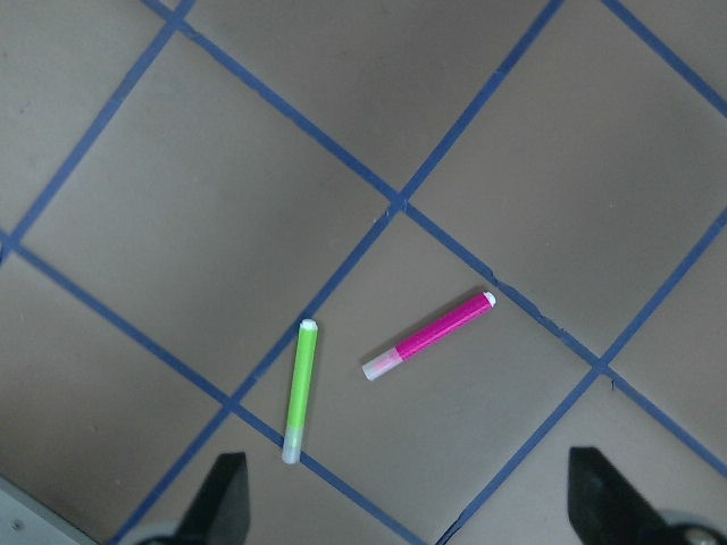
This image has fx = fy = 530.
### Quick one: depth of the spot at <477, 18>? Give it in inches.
17.1 in.

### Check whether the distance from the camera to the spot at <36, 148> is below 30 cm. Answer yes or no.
No.

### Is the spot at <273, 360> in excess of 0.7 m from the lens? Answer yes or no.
No.

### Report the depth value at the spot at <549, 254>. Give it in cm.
45.9 cm.

